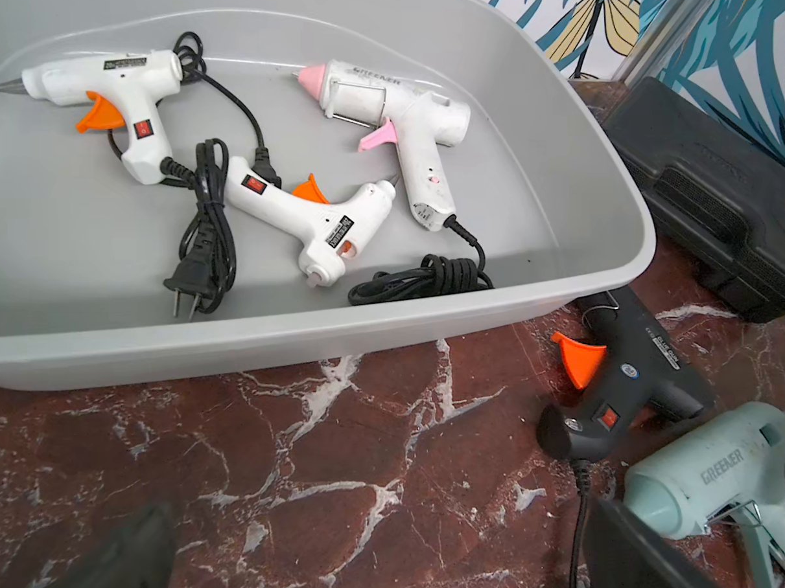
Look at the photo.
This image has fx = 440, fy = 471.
- fingertips to the storage box seen at (94, 350): 13 cm
- the mint-green hot melt glue gun seen at (714, 480) lateral offset from jaws: 21 cm to the right
- fingertip plane to the mint-green hot melt glue gun seen at (714, 480): 13 cm
